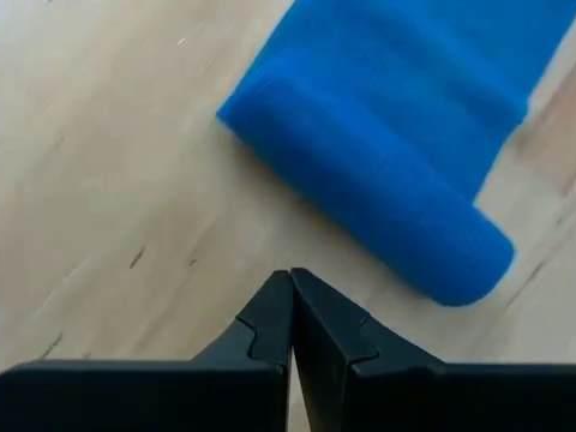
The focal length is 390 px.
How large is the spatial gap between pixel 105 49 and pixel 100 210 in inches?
2.22

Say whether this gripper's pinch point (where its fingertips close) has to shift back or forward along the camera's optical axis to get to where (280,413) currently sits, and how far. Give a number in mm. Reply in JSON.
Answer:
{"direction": "back", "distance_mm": 74}

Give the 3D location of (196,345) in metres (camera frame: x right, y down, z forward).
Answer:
(-0.031, 0.044, 0.130)

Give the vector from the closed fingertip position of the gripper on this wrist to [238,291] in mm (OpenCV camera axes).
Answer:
(-19, 6, 25)

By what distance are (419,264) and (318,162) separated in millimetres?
49

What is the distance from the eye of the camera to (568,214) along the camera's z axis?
0.564ft

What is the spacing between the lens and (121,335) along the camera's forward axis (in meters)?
0.124

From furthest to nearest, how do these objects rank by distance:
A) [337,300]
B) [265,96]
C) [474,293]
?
[474,293], [265,96], [337,300]

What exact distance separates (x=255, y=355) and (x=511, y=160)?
152mm

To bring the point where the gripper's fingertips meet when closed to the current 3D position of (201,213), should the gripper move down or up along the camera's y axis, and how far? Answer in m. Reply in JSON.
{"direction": "up", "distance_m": 0.021}

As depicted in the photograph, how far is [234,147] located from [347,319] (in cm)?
8.4

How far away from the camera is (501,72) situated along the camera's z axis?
169 mm

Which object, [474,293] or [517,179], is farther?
[517,179]

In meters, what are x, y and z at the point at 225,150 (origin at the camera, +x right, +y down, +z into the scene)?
(-0.023, -0.023, 0.138)

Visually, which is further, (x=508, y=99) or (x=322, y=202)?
(x=508, y=99)

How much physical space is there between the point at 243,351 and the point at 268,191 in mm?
85

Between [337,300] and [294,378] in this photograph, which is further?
[294,378]

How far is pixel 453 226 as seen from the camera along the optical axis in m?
0.132

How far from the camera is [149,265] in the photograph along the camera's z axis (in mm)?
128

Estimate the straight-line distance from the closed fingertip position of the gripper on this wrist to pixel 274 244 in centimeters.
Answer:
3.2

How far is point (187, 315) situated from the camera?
13.0 cm

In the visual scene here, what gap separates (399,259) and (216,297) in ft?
0.210

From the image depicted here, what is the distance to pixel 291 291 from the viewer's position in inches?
3.47

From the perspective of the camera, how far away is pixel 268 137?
120 millimetres

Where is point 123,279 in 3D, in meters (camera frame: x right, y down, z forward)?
(-0.055, 0.021, 0.125)

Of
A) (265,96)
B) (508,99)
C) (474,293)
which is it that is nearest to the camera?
(265,96)

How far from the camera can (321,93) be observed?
126mm
